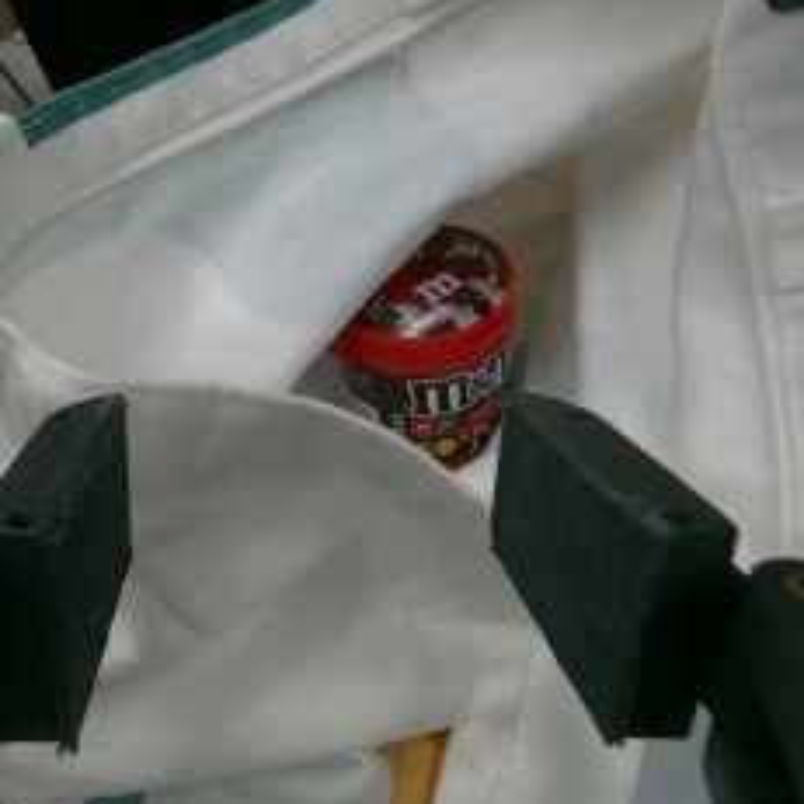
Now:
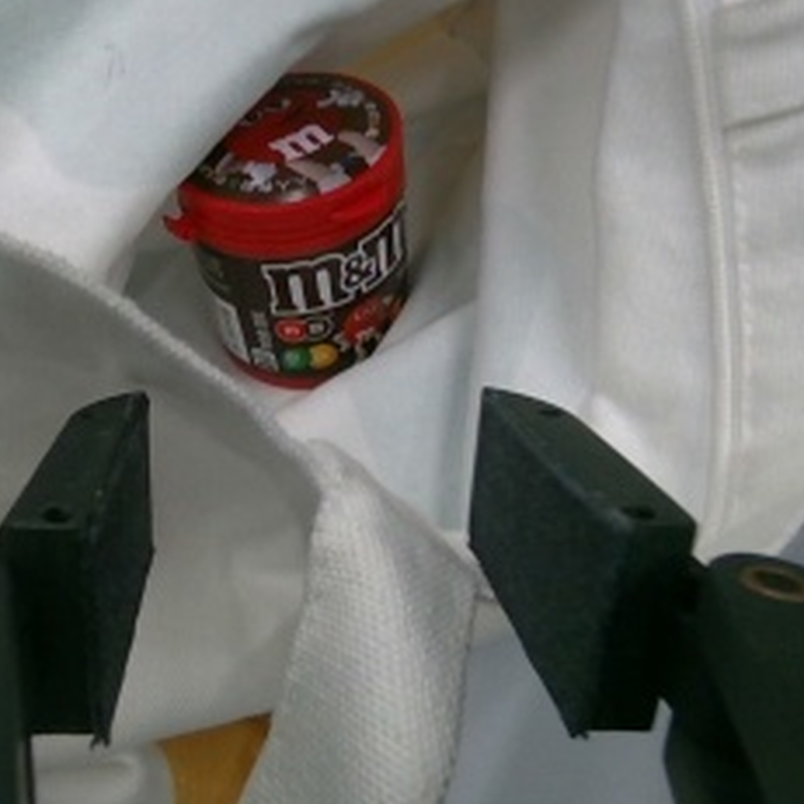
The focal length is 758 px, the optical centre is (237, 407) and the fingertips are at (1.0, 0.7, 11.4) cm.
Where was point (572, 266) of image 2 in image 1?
[654, 383]
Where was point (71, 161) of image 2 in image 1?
[261, 304]
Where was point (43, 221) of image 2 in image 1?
[239, 349]
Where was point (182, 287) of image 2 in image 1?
[336, 392]
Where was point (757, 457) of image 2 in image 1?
out of view
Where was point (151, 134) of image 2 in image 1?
[327, 286]
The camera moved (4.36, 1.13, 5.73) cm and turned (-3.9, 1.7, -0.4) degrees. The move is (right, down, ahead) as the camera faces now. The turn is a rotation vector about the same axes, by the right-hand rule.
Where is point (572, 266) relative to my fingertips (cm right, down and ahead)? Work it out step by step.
Same point in image 1: (654, 383)
Lens distortion: small
Without the rotation = (654, 383) rotated by (3.9, -1.7, 0.4) degrees = (627, 335)
Shift in y = 335 - 266 = 69 px
Pixels from centre = 335 - 407 = -72 px
Depth = (focal length * move down - pixels from centre * move ahead) / shift = (758 * 1.13 - (-72) * 5.73) / 69 = (856.54 - (-412.56)) / 69 = 1269.1 / 69 = 18.4 cm
Right of the camera = (x - centre x) * depth / focal length = (572 - 237) * 18.4 / 758 = 8.1 cm
Down from the camera = (y - centre y) * depth / focal length = (266 - 407) * 18.4 / 758 = -3.4 cm
Offset = (right, down, depth) - fingertips = (8.1, -3.4, 18.4) - (1.0, 0.7, 11.4) = (7.1, -4.1, 7.0) cm
Is that point where the fingertips would close? no
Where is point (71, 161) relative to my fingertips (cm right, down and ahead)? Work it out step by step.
Same point in image 1: (261, 304)
Lens distortion: small
Without the rotation = (261, 304) rotated by (3.9, -1.7, 0.4) degrees = (240, 251)
Shift in x = 240 - 71 = 169 px
Pixels from centre = 240 - 237 = 3 px
Depth = (focal length * move right - pixels from centre * move ahead) / shift = (758 * 4.36 - 3 * 5.73) / 169 = (3304.88 - 17.19) / 169 = 3287.69 / 169 = 19.5 cm
Right of the camera = (x - centre x) * depth / focal length = (71 - 237) * 19.5 / 758 = -4.3 cm
Down from the camera = (y - centre y) * depth / focal length = (161 - 407) * 19.5 / 758 = -6.3 cm
Offset = (right, down, depth) - fingertips = (-4.3, -6.3, 19.5) - (1.0, 0.7, 11.4) = (-5.3, -7.0, 8.1) cm
Is that point where the fingertips would close? no
